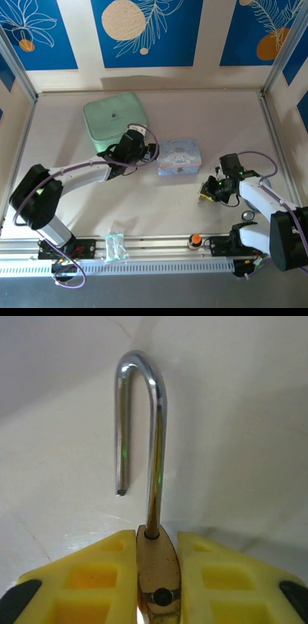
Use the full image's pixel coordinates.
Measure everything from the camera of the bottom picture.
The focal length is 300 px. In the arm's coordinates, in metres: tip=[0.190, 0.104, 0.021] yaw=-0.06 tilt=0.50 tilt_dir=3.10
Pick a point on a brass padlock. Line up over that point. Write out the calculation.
Brass padlock: pixel (158, 582)
Spot straight below the gripper: (179, 520)
Error right in the picture ≈ 0.007 m (as if seen from straight overhead; perspective puts the point's pixel left of the landing spot)
Error up in the picture ≈ 0.003 m
Picture right, in the arm's axes = (cos(yaw), sin(yaw)) = (cos(-0.06), sin(-0.06)) = (0.998, -0.060)
Picture up, in the arm's axes = (-sin(yaw), cos(yaw)) = (0.060, 0.998)
Move = error right * picture right + error up * picture up = 0.007 * (0.998, -0.060) + 0.003 * (0.060, 0.998) = (0.007, 0.003) m
Goal = tip + move = (0.190, 0.104) + (0.007, 0.003) = (0.197, 0.107) m
Distance to move = sqrt(0.007^2 + 0.003^2) = 0.008 m
Lined up before the move (within 0.02 m)? 0.008 < 0.02, so yes
